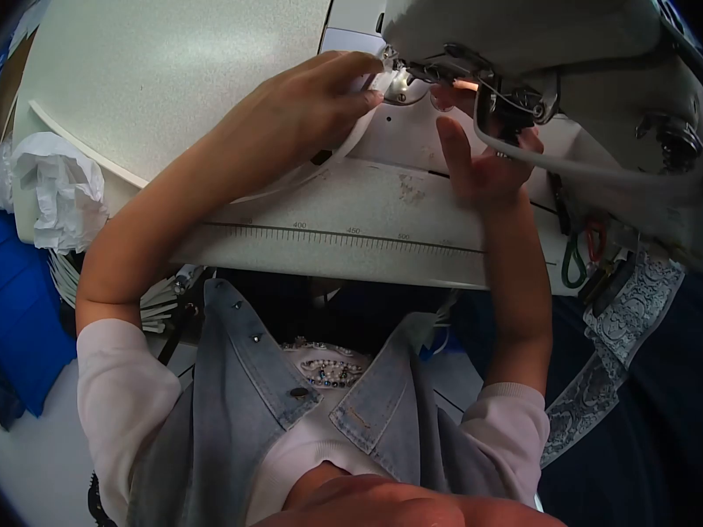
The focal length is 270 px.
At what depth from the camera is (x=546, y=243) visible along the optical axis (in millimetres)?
294

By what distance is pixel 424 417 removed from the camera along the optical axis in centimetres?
23.4

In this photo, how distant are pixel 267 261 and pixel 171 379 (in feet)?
0.498

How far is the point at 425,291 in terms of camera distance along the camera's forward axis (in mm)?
513

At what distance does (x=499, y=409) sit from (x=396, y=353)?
132mm

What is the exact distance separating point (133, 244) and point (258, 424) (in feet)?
0.602

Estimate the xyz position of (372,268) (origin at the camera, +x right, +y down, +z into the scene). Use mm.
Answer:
(21, 5, 272)

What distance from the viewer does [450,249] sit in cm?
27.3

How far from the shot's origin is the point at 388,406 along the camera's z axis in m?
0.219

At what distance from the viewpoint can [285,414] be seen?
0.203 m

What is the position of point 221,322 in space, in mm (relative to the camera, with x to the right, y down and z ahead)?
(-175, 79, 327)

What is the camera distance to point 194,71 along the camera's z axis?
16.2 cm

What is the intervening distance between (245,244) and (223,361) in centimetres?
13.4

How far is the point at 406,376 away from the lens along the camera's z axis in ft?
0.879

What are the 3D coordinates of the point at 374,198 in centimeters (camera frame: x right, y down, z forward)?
(2.1, -5.9, 24.0)

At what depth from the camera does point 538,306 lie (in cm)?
23.5

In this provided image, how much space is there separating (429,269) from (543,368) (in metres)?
0.193
